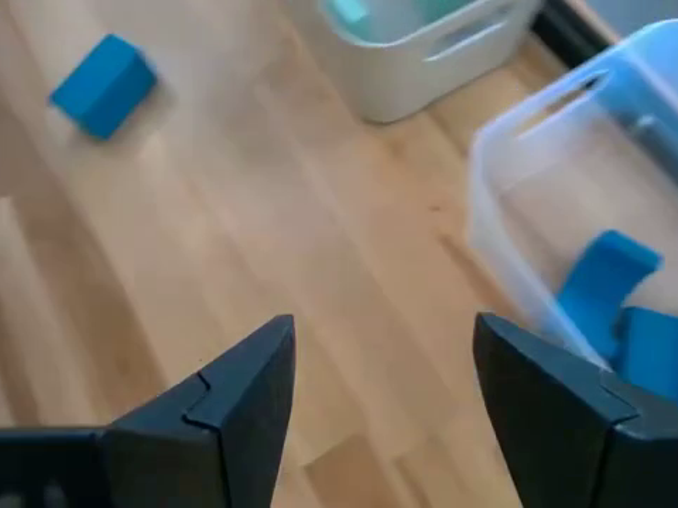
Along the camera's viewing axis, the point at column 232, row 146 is 12.1 inches out.
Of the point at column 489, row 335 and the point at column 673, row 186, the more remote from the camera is the point at column 673, row 186.
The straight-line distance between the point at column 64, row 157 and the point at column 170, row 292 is 5.1 inches.
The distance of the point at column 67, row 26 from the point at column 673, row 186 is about 17.2 inches.
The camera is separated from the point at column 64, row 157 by 12.4 inches.
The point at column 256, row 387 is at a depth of 2.9 inches.
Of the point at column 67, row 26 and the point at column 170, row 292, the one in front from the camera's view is the point at column 170, row 292.
